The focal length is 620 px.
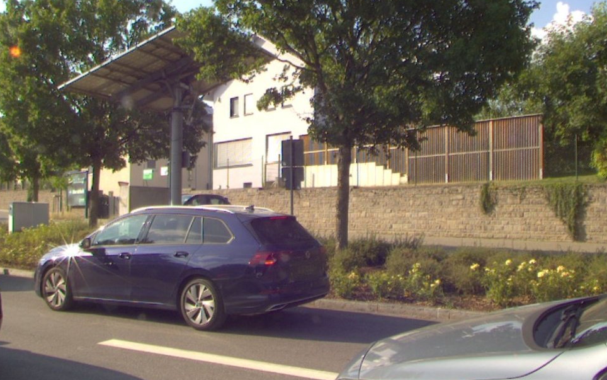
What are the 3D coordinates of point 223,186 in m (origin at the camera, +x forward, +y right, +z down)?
(43.27, -5.65, -0.20)

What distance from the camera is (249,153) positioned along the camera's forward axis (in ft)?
137

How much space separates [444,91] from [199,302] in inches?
213

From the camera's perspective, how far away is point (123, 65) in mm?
13812

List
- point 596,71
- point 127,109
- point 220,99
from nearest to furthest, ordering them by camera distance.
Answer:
point 127,109, point 596,71, point 220,99

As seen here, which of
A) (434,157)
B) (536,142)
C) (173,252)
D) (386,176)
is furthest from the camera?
(386,176)

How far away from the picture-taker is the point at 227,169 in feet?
141

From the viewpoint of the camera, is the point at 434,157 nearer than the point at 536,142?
No

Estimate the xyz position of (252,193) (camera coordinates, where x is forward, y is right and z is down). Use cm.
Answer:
(3368, -280, 19)

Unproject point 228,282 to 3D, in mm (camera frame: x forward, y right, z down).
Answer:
(7157, -880, 1034)

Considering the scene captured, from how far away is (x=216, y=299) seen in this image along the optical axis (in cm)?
720

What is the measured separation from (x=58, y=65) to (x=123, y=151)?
3.01m

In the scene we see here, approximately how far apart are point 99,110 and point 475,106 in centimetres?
1152

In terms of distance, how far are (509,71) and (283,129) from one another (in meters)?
29.3

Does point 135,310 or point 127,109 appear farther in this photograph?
point 127,109

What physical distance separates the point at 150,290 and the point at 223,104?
120 ft

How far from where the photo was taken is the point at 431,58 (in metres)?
9.65

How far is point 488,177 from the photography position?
86.7 ft

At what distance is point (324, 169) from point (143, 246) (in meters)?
25.8

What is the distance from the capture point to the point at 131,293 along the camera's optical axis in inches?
309

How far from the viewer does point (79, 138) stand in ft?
59.4

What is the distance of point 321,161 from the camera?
34.2 m

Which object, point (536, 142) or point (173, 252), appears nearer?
point (173, 252)
